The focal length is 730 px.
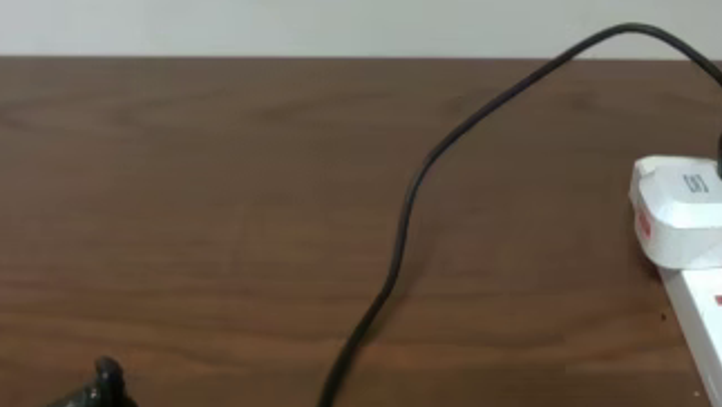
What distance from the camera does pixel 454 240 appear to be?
0.399 metres

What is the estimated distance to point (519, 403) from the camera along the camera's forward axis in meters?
0.301

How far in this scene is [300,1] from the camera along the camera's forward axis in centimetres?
60.4

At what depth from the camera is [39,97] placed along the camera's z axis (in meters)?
0.588

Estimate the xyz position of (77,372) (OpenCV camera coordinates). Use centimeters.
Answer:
(-12.1, 7.3, 34.4)

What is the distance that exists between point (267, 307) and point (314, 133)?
0.176 m

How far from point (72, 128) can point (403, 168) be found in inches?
9.43

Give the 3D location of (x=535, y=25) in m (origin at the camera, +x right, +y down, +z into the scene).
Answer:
(0.145, -0.148, 0.585)

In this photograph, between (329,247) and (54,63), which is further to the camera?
(54,63)

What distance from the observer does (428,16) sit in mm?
596

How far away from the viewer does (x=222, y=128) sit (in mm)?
528

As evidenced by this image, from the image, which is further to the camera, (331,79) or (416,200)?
(331,79)

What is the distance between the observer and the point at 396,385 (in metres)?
0.316

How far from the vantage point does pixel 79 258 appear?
1.354ft

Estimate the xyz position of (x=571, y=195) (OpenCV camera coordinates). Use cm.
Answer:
(12.7, -0.5, 42.4)

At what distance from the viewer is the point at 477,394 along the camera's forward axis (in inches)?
12.11

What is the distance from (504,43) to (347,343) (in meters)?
0.349

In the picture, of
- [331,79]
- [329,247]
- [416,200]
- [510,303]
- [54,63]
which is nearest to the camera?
[510,303]

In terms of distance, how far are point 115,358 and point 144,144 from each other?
20.4 centimetres

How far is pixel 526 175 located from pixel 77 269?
0.838 feet

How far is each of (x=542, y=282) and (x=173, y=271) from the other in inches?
7.46

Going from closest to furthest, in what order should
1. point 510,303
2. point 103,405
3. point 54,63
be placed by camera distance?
1. point 103,405
2. point 510,303
3. point 54,63

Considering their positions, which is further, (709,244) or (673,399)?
(709,244)
